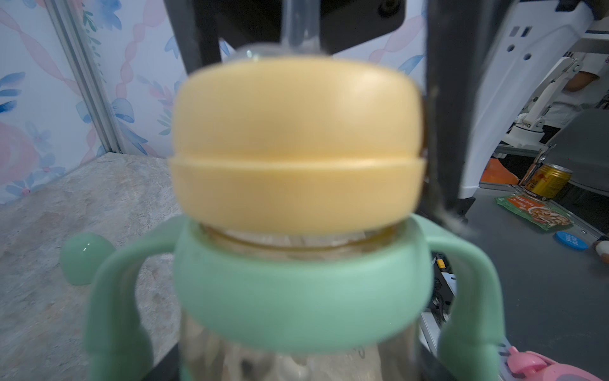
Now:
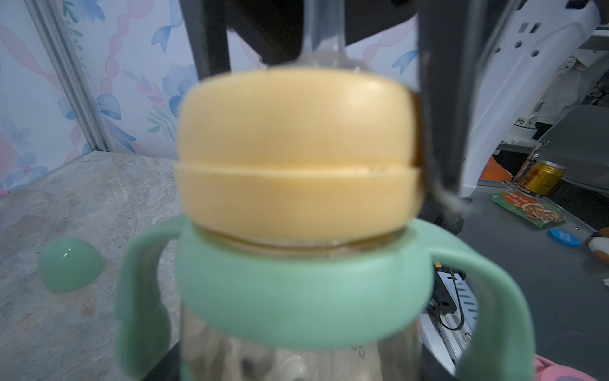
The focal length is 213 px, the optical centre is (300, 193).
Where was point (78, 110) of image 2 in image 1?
[94, 114]
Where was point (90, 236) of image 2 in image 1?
[106, 232]
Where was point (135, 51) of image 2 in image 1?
[149, 57]
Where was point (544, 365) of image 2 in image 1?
[546, 363]
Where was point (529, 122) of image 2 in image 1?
[536, 125]
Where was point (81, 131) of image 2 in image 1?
[97, 133]
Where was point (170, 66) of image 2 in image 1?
[182, 71]
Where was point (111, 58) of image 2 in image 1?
[126, 64]
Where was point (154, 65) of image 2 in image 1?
[167, 71]
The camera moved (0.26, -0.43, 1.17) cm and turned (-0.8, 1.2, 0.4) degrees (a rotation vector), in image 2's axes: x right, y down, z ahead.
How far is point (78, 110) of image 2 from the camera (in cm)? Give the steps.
In image 1: (94, 114)
Lens distortion: small
With the camera's turn undone = (94, 114) rotated by (0.8, -1.2, -0.4) degrees = (83, 110)
Shift in x = 83 - 78 = 5 px, too small to triangulate
Depth by eye: about 53.7 cm
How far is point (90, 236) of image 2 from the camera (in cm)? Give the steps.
In image 1: (106, 232)
Lens distortion: small
With the camera's turn undone = (106, 232) rotated by (0.8, -1.2, -0.4) degrees = (98, 231)
Shift in x = 98 - 90 = 8 px, too small to triangulate
Depth by eye: about 34.7 cm
